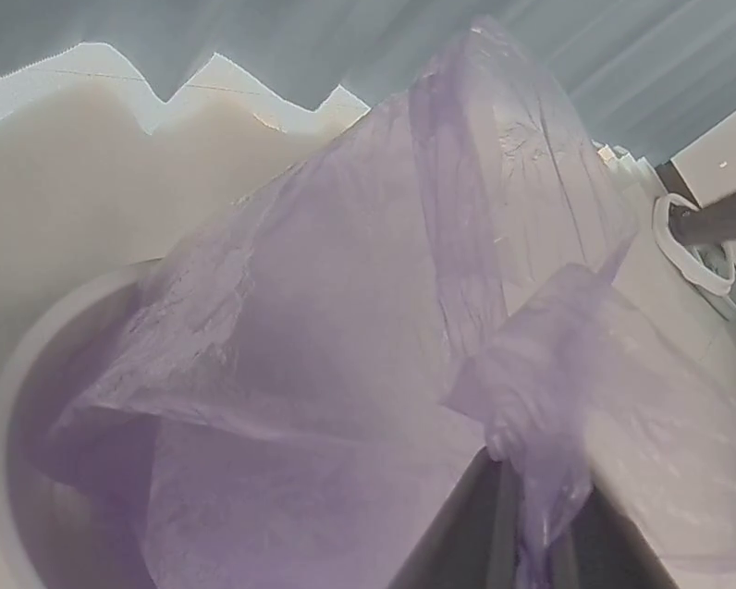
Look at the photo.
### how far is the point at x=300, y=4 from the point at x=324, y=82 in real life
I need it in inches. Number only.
5

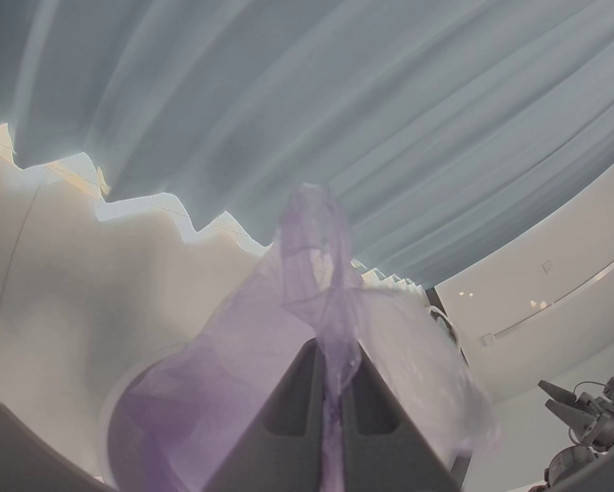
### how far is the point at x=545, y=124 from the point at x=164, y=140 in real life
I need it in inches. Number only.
44

